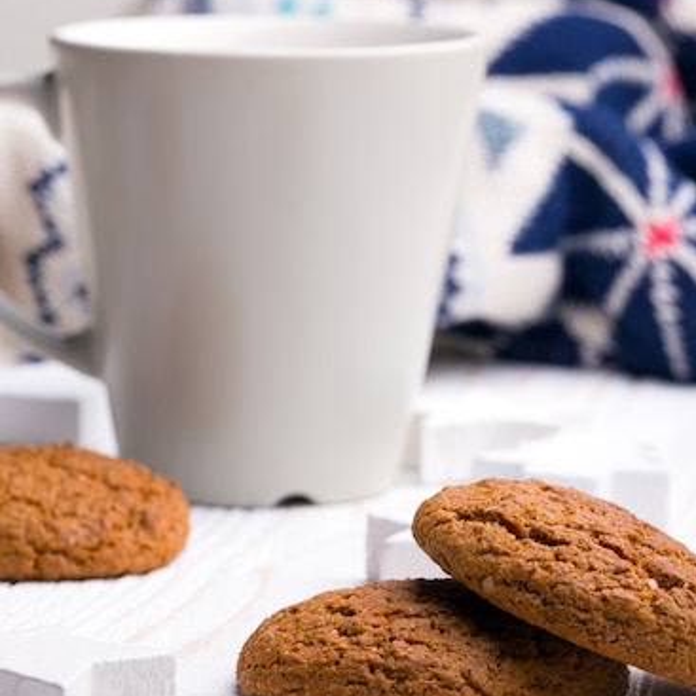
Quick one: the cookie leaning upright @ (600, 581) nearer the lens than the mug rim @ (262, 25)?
Yes
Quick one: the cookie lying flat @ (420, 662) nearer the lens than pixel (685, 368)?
Yes
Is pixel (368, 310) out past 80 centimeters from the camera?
No
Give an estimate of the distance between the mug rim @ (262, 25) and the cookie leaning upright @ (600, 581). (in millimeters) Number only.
204
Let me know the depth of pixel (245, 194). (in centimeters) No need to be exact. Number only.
55
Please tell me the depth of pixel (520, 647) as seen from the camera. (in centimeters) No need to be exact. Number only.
45
